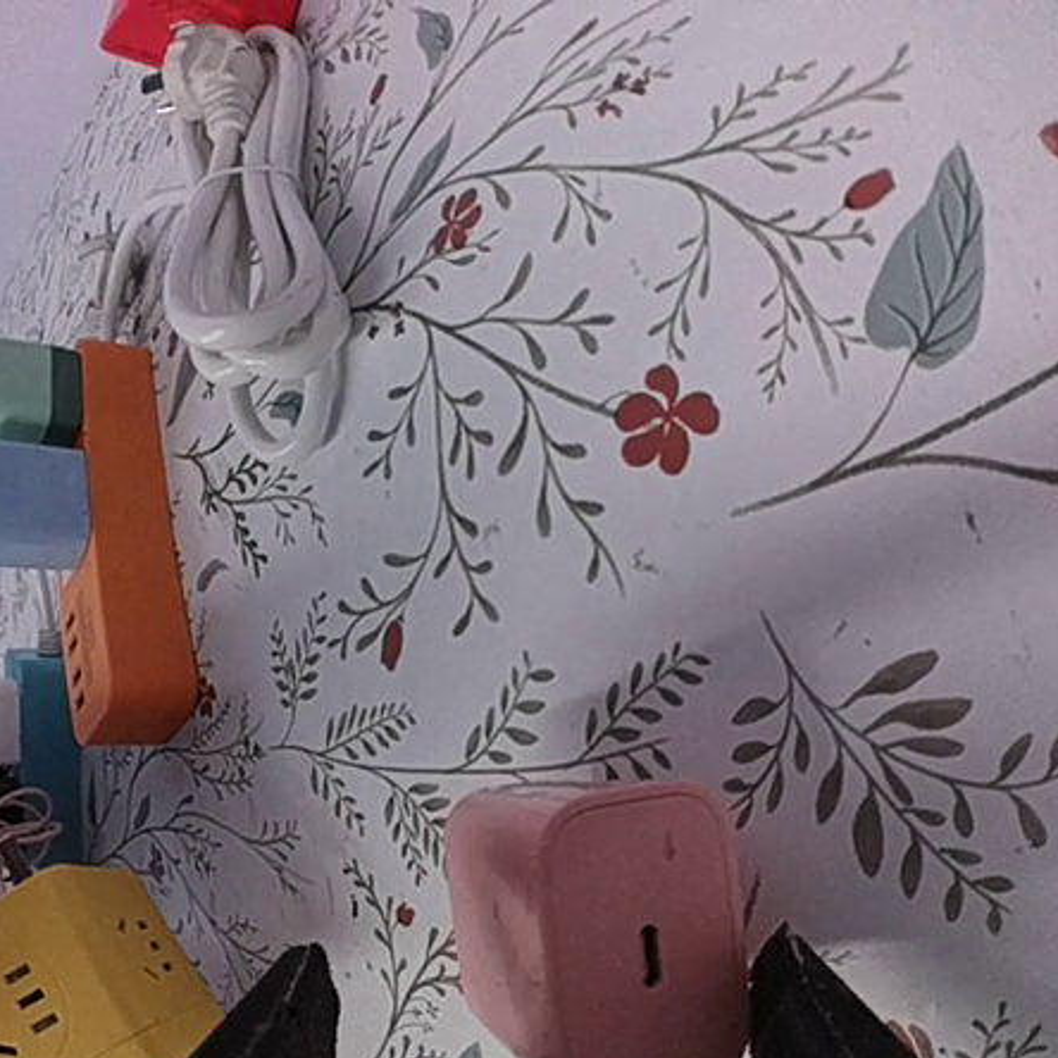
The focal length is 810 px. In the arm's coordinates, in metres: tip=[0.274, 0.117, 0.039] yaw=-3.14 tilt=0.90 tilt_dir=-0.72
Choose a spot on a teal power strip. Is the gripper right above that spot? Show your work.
Teal power strip: pixel (48, 749)
Spot straight below the gripper: (543, 983)
Error right in the picture ~ -0.340 m
Error up in the picture ~ -0.004 m
Picture right, in the arm's axes = (cos(yaw), sin(yaw)) = (cos(-3.14), sin(-3.14)) = (-1.000, -0.002)
Picture up, in the arm's axes = (-sin(yaw), cos(yaw)) = (0.002, -1.000)
Move = error right * picture right + error up * picture up = -0.340 * (-1.000, -0.002) + (-0.004) * (0.002, -1.000) = (0.340, 0.005) m
Goal = tip + move = (0.274, 0.117) + (0.340, 0.005) = (0.614, 0.122) m
Length of the move = sqrt(0.340**2 + 0.005**2) = 0.340 m
Lined up (within 0.02 m)? 0.340 >= 0.02, so no
